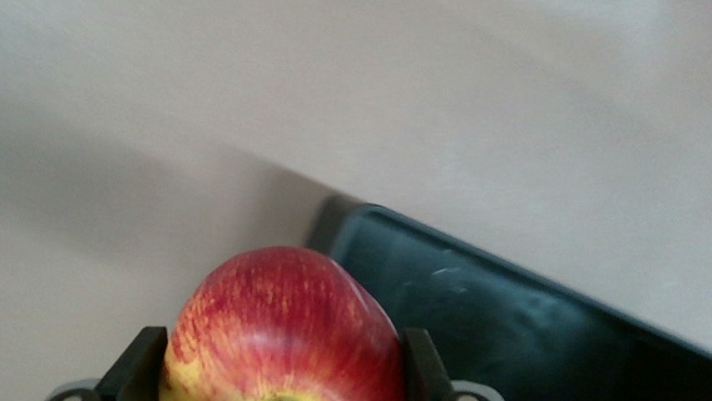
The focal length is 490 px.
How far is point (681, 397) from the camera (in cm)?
35.7
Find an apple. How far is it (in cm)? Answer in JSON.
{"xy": [281, 380], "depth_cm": 12.7}
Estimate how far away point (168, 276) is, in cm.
33.8
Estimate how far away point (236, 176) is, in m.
0.337
